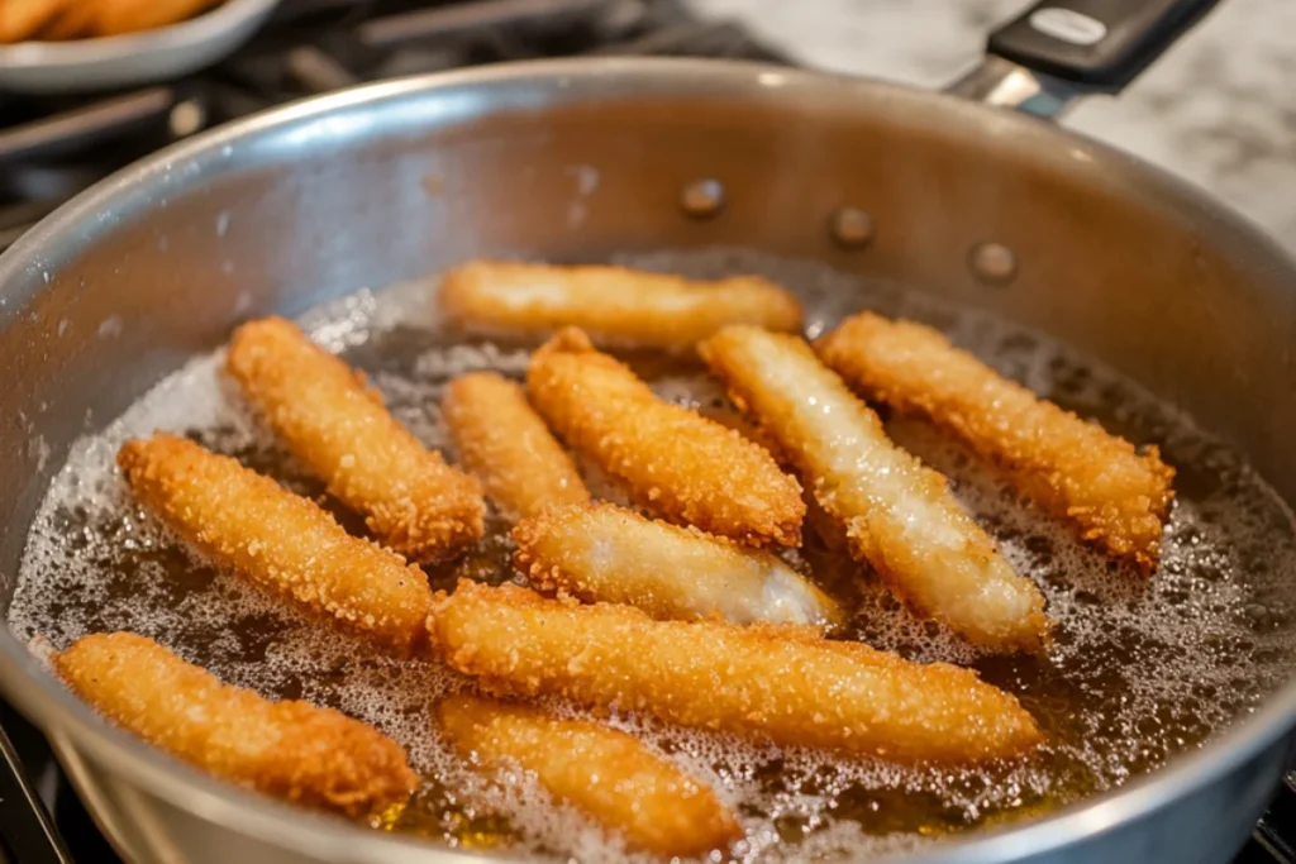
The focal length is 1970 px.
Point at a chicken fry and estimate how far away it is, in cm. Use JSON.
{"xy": [729, 679], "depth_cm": 38.3}
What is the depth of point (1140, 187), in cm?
47.5
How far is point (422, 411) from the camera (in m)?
0.49
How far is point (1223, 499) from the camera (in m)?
0.46
